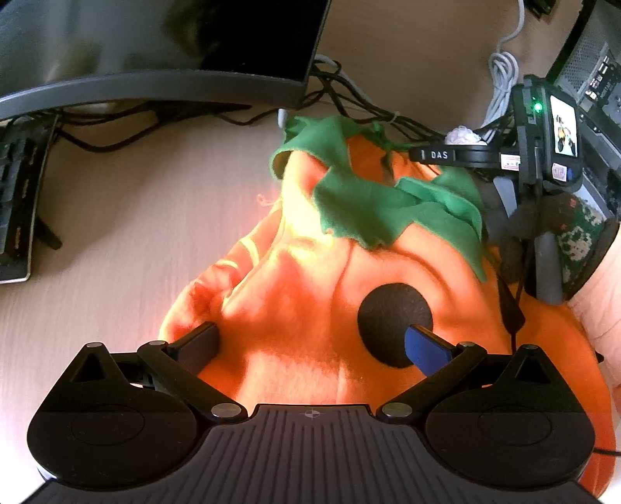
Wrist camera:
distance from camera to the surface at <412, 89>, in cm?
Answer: 35.4 cm
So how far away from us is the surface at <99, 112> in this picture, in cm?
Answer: 22.9 cm
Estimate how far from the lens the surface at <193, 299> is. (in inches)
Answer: 5.8 in
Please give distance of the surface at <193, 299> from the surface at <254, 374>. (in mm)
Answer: 51 mm
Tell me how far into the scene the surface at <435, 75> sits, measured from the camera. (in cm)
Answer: 33.4 cm
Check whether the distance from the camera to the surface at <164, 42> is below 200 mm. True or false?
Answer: true
